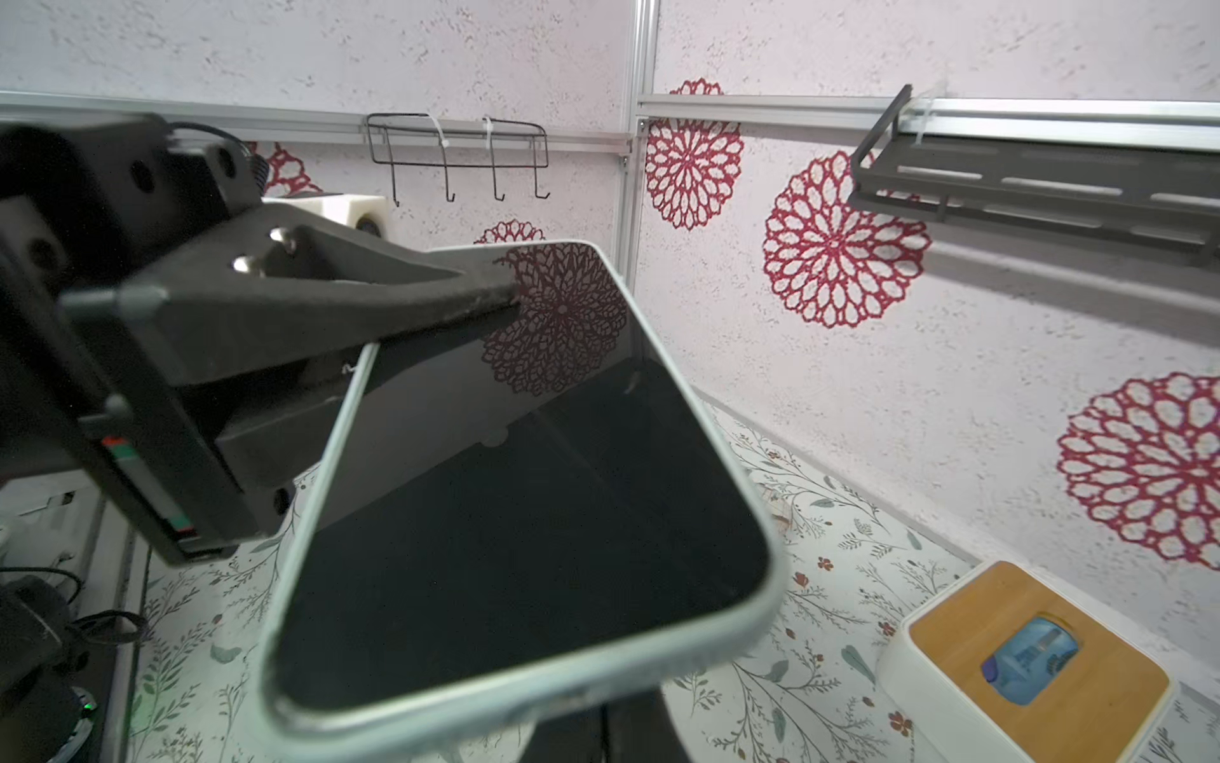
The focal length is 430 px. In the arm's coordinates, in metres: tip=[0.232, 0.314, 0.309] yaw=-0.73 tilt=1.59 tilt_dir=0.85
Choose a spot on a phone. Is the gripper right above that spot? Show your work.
Phone: pixel (528, 528)
Where the gripper would land: (602, 614)
Gap right in the picture: about -0.013 m
Gap up in the picture: about -0.014 m (as if seen from straight overhead; perspective puts the point's pixel above the landing spot)
Picture right, in the arm's axes = (cos(yaw), sin(yaw)) = (cos(-0.73), sin(-0.73)) = (0.745, -0.667)
Picture up, in the arm's axes = (-sin(yaw), cos(yaw)) = (0.667, 0.745)
Move = gap right * picture right + gap up * picture up = -0.013 * (0.745, -0.667) + (-0.014) * (0.667, 0.745) = (-0.019, -0.002) m
Target = tip + move = (0.232, 0.314) + (-0.019, -0.002) = (0.213, 0.312) m
Distance to move = sqrt((-0.019)^2 + (-0.002)^2) = 0.019 m
Lined up (within 0.02 m)? 0.019 < 0.02, so yes
